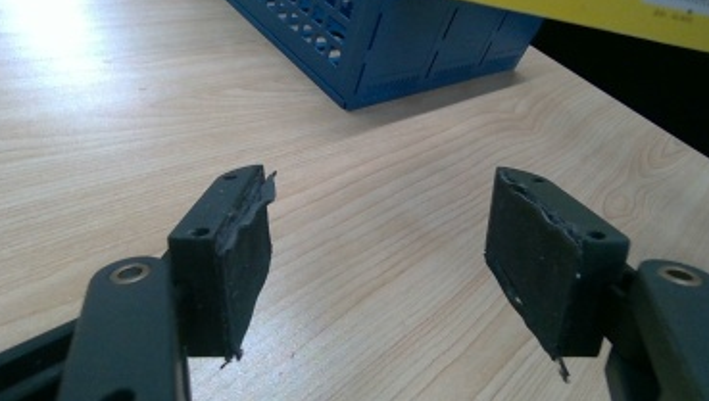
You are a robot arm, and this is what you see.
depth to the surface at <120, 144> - 23.3 cm
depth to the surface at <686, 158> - 42.2 cm
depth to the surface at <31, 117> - 23.0 cm
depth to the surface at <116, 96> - 25.9 cm
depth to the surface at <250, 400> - 16.2 cm
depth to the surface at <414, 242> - 24.2 cm
